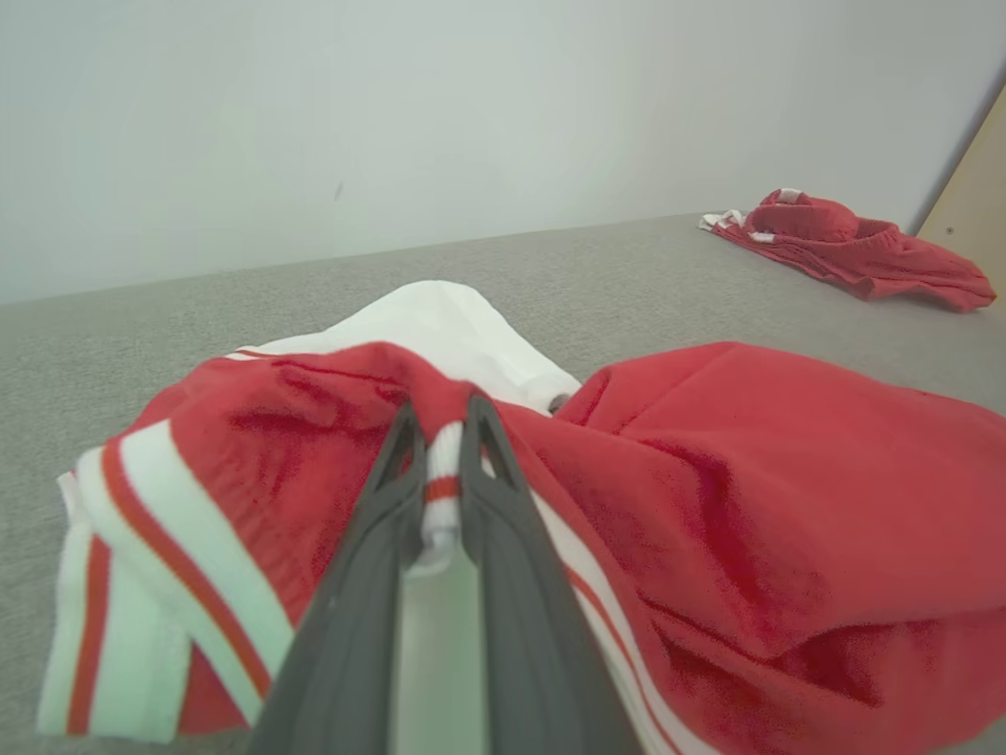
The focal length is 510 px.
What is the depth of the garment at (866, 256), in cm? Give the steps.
True size ~ 19.1 cm
Edge pixels: (756, 208), (982, 307)
Size in the image = sqrt((982 - 756)**2 + (307 - 208)**2) = 247 px
Distance from the camera = focal length * true size / size in the image = 510 * 19.1 / 247 = 39.4 cm
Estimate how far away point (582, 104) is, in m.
0.553
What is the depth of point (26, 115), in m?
0.359
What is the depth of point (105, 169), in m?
0.400
